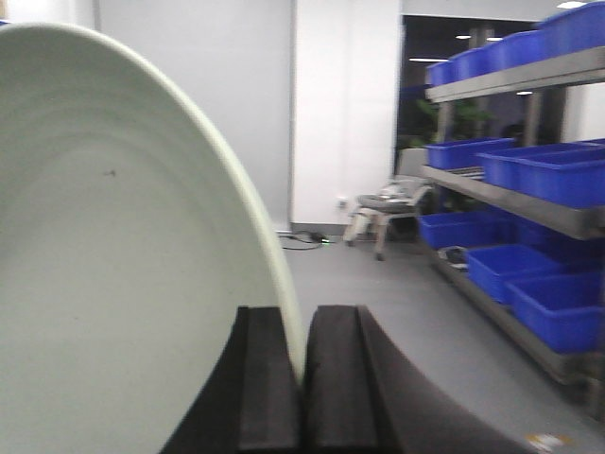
Operator: Could you estimate how far the point at (x=67, y=413) is from the camera?
Robot: 16.1 cm
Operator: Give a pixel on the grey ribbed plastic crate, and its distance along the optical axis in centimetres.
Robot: no grey ribbed plastic crate visible
Operator: How far away from the viewer does the green plate near (x=124, y=266) sit?
Robot: 15.7 cm
